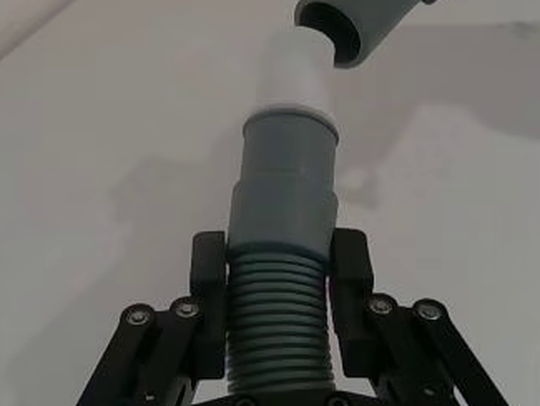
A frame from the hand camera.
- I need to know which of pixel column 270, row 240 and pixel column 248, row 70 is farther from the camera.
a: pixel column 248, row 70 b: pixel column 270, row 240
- a
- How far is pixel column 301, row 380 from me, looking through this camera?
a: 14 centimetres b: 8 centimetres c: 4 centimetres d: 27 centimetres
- a
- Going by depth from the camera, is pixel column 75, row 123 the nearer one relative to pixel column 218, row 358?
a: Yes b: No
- b
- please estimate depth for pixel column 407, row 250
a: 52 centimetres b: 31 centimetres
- b
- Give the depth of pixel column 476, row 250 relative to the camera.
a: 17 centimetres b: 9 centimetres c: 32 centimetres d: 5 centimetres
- c
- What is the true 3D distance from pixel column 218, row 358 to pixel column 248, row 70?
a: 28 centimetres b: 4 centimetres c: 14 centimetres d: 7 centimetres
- a
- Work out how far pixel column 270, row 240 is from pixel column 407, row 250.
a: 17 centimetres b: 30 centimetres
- a
